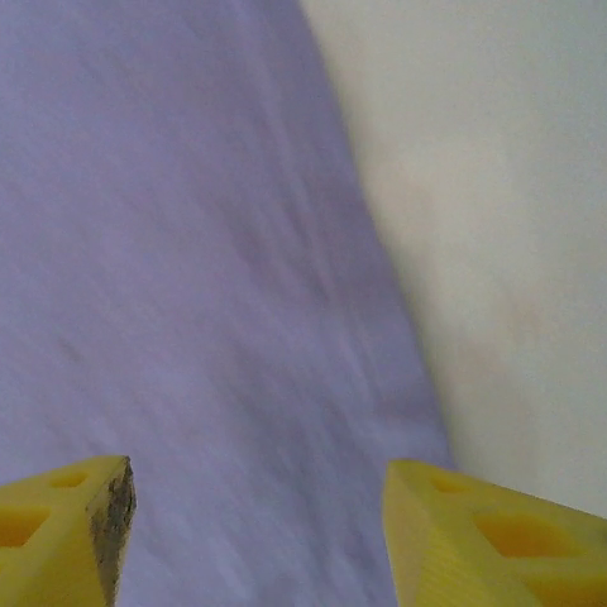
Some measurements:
In the wrist camera view, aligning the jaws with the cloth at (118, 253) takes a move of 0.054 m to the left and 0.003 m up.
Along the gripper's pointing direction, the cloth lies ahead of the fingertips by 0.112 m.
